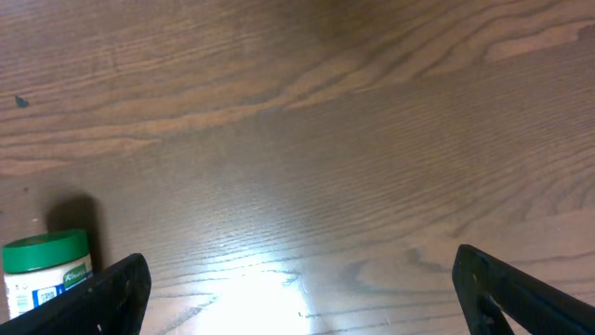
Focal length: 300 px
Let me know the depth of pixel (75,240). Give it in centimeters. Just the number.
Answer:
29.4
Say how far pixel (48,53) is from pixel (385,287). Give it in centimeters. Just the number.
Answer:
45.0
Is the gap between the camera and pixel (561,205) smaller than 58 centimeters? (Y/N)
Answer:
Y
